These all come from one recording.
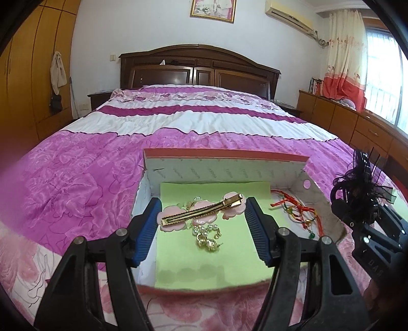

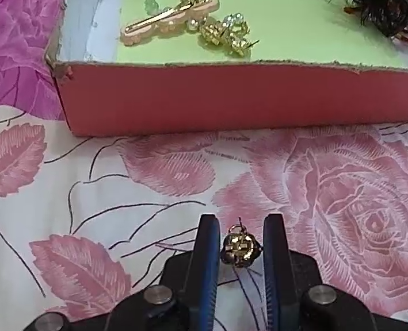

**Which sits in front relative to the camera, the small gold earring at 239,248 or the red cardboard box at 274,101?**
The small gold earring.

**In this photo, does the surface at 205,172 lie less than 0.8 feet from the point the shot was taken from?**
Yes.

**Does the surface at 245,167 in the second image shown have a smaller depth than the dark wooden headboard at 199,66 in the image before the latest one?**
Yes.

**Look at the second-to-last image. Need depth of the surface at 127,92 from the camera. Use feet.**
3.8 feet.

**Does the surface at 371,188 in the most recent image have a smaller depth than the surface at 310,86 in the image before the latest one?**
Yes.

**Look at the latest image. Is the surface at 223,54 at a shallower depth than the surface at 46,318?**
No.

